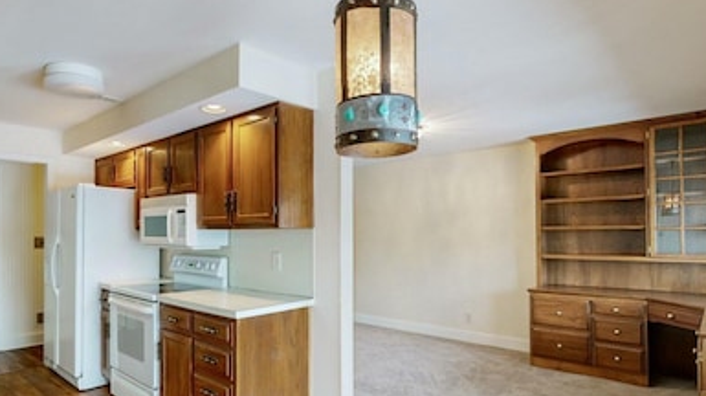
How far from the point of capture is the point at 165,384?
284 cm

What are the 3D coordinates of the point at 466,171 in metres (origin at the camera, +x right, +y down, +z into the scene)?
(1.31, -0.29, 5.84)

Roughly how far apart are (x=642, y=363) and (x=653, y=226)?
1.20 meters

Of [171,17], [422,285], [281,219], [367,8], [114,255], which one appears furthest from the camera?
[422,285]

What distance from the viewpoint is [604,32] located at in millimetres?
2734

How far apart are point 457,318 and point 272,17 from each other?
450 centimetres

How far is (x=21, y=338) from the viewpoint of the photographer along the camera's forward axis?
454 cm

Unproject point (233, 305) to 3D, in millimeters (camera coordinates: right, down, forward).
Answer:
(-732, 654, 2641)

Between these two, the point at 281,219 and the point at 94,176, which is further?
the point at 94,176

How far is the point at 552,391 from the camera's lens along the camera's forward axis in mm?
3989

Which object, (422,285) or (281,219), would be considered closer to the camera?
(281,219)

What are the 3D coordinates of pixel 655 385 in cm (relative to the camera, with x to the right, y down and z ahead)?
(256, 165, 427)

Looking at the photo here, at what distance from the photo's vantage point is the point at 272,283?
3.21 metres

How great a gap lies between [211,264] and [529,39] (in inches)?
104

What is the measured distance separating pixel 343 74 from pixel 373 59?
8 centimetres

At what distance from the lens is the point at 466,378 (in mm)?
4222

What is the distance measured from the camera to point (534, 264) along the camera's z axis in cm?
523

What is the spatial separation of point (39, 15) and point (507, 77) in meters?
2.86

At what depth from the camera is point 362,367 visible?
448 centimetres

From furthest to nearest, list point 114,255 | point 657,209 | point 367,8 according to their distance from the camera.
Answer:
point 657,209 > point 114,255 > point 367,8

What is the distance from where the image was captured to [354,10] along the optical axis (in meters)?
1.12

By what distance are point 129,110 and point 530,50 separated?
9.38 feet

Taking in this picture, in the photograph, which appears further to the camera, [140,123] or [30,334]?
[30,334]
